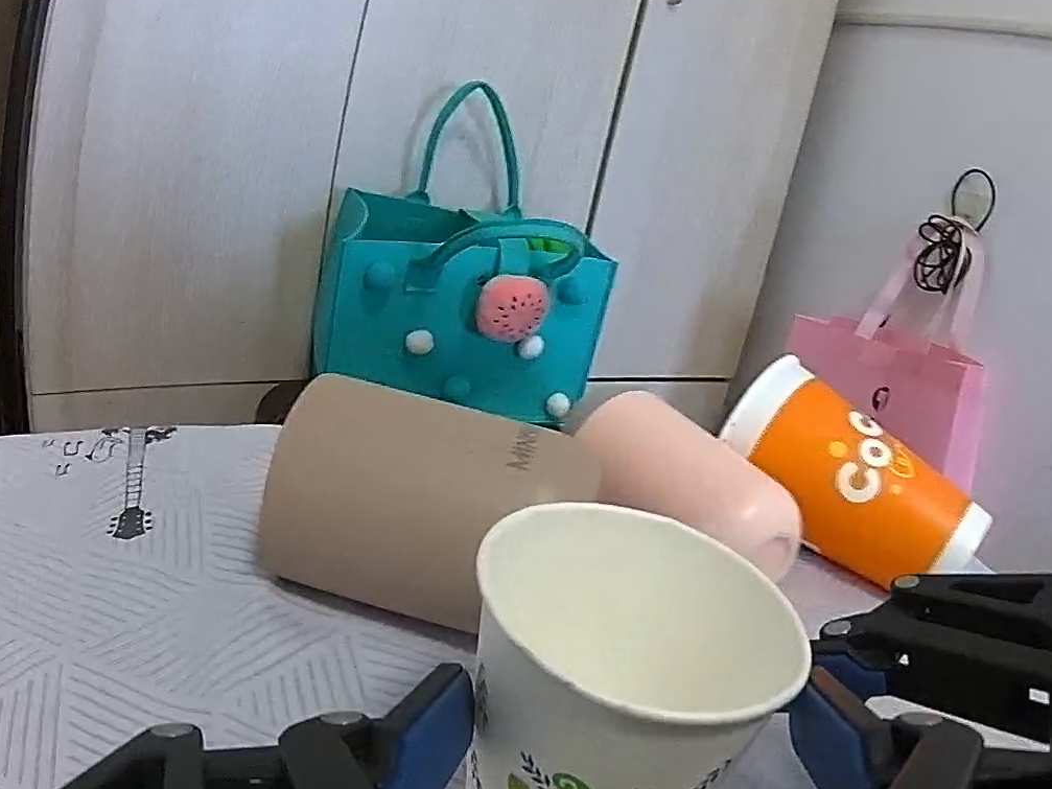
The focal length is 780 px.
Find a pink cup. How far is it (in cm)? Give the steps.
Location: (664, 464)
Edges: (586, 419), (794, 560)
Size in pixels = √((794 - 586)² + (560 - 419)²) = 251 px
Physical size ≈ 11.2 cm
Depth = focal length × physical size / size in pixels = 780 × 11.2 / 251 = 34.8 cm
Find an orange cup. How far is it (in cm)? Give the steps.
Location: (879, 511)
Edges: (807, 543), (892, 436)
Size in pixels = √((892 - 807)² + (543 - 436)²) = 137 px
Physical size ≈ 6.9 cm
Depth = focal length × physical size / size in pixels = 780 × 6.9 / 137 = 39.3 cm
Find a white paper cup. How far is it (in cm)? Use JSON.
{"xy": [635, 653], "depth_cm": 17.5}
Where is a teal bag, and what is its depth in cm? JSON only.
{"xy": [408, 314], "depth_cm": 72.2}
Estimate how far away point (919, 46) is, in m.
0.954
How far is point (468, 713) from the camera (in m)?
0.136
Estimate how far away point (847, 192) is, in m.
1.106
